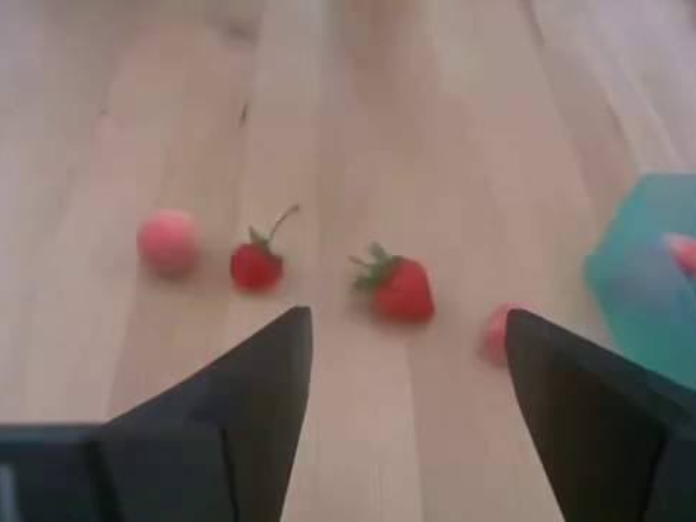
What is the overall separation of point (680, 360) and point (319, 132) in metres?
0.248

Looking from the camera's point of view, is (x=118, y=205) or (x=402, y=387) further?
(x=118, y=205)

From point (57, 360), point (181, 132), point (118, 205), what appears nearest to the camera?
point (57, 360)

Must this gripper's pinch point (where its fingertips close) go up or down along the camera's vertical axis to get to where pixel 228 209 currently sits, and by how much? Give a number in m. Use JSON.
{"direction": "up", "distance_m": 0.049}

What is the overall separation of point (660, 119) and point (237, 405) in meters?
0.441

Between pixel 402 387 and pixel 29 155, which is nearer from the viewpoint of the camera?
pixel 402 387

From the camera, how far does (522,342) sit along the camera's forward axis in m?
0.093

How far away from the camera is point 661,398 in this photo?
2.48 inches

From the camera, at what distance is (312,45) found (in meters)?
0.373

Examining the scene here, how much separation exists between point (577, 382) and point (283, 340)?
2.00 inches

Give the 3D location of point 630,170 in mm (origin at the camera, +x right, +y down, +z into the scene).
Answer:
(212, -68, 343)

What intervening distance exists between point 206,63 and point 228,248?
162 mm

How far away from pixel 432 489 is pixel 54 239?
0.233 metres

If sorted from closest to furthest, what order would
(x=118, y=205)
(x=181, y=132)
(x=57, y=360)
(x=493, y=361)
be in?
(x=57, y=360) < (x=493, y=361) < (x=118, y=205) < (x=181, y=132)

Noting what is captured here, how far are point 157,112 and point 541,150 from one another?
27.1 cm

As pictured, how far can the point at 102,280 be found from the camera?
25.0 cm

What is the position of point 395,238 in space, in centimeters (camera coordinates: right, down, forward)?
(2.9, -1.4, 28.6)

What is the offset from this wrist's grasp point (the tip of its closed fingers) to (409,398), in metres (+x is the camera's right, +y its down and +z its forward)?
(0.016, 0.050, 0.127)

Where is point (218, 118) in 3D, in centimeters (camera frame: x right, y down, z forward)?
(-8.7, -9.6, 32.0)

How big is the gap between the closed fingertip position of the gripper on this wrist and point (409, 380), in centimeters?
13.9

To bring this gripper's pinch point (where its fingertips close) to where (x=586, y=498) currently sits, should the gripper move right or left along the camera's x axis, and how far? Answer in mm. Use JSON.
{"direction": "right", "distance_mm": 23}

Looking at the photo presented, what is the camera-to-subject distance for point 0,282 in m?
0.243

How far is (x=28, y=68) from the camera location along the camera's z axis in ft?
1.058

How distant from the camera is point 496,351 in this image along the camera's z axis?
0.248m

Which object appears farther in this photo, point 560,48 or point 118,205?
point 560,48

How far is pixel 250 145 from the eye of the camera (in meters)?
0.310

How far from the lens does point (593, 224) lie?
12.23 inches
